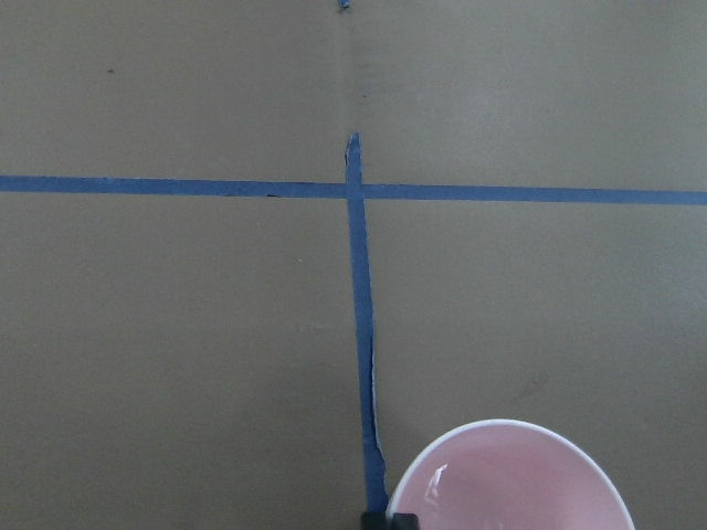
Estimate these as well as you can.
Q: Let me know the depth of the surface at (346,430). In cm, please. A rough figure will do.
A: 24 cm
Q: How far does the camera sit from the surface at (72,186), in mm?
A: 274 mm
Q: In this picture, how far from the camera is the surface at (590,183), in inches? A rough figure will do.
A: 13 in
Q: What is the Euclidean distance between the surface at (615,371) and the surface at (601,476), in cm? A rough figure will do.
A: 9 cm
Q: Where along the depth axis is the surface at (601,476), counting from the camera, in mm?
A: 193 mm
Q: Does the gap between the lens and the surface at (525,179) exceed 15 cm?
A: yes
